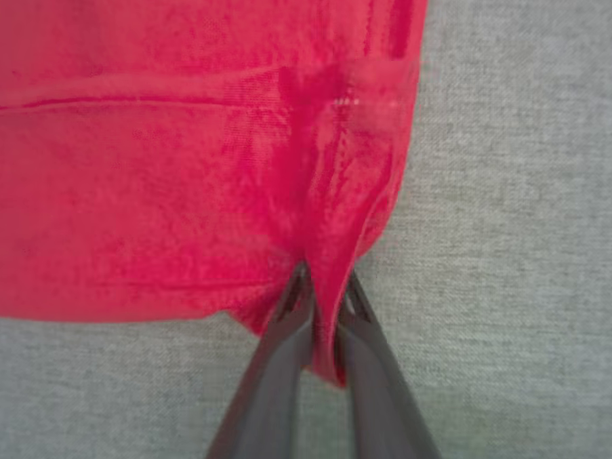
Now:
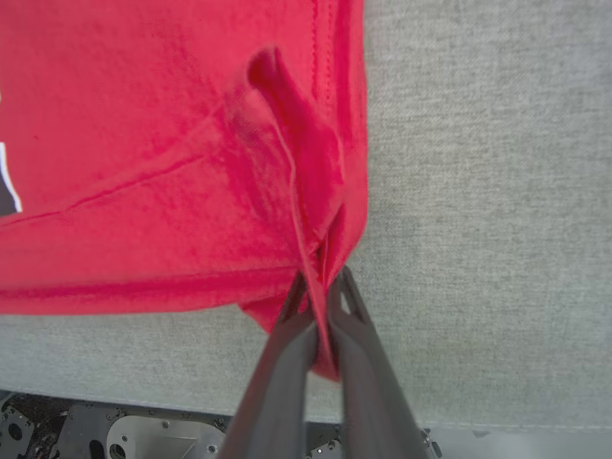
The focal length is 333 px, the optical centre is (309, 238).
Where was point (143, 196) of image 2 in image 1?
moved
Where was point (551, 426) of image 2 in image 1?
out of view
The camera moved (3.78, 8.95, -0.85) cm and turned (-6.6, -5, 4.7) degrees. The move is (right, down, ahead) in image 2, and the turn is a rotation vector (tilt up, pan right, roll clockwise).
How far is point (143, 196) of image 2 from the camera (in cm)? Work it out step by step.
In image 1: it moved, so can't triangulate
Depth ≈ 12.3 cm
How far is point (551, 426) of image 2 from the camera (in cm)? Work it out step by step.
In image 1: out of view, so can't triangulate
Depth ≈ 12.2 cm
